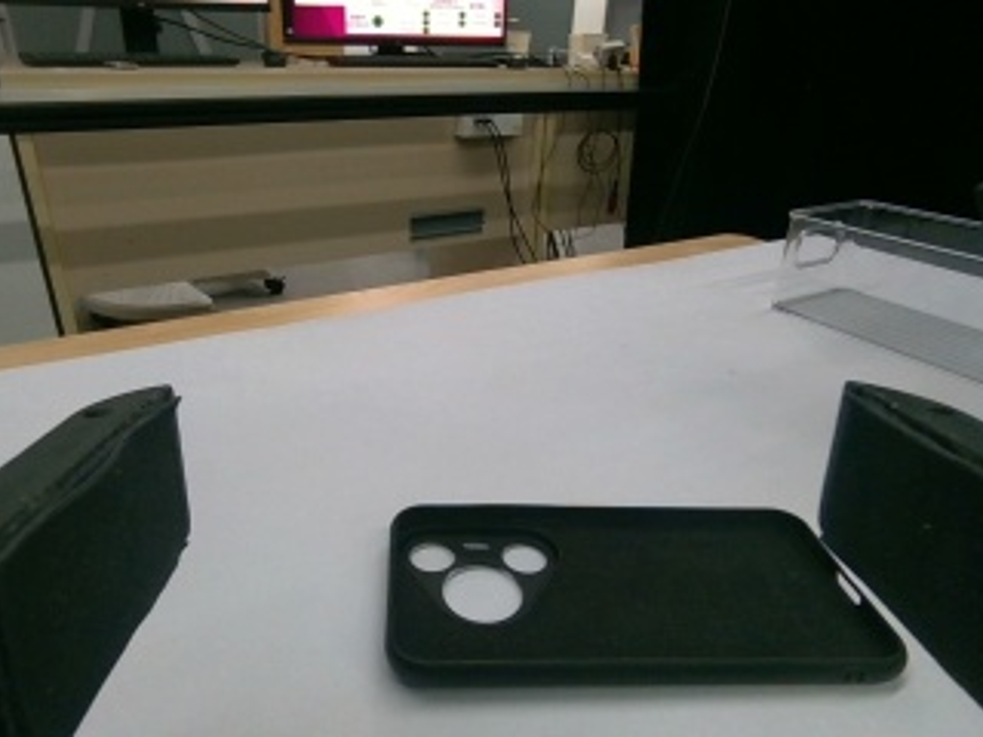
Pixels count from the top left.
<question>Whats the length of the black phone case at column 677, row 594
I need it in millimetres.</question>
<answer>roughly 173 millimetres</answer>
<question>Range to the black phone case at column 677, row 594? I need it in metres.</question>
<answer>roughly 0.242 metres</answer>
